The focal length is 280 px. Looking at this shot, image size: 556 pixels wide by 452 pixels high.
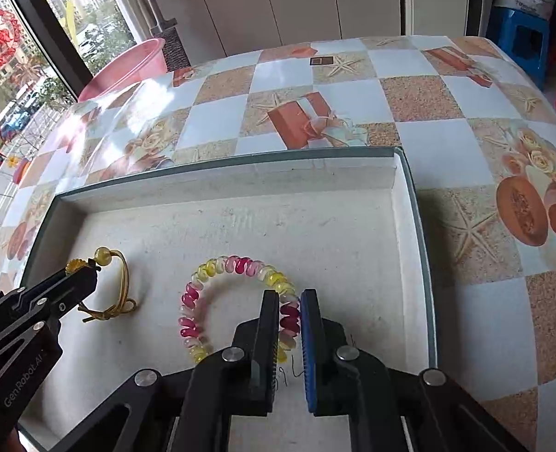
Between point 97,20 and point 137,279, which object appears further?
point 97,20

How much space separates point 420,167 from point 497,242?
73 millimetres

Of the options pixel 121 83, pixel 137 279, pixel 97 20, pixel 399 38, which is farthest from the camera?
pixel 97 20

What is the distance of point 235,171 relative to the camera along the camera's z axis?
171mm

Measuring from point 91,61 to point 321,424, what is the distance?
1.452m

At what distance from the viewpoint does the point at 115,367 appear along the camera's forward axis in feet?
0.476

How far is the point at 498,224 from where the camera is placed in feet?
0.449

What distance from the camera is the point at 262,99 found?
250 mm

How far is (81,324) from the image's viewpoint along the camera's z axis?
0.553 ft

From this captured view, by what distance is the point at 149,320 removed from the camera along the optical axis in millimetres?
157

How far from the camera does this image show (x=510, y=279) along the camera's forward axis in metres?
0.120

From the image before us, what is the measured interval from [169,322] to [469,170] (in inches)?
8.58

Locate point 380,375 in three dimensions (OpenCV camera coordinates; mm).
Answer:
(26, 39, 63)

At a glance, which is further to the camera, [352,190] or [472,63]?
[472,63]

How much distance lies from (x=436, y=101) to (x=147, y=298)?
0.270 m

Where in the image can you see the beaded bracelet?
(198, 285)

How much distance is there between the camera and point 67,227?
219 mm

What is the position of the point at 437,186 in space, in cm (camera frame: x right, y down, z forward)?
(10.3, -2.6, 16.2)
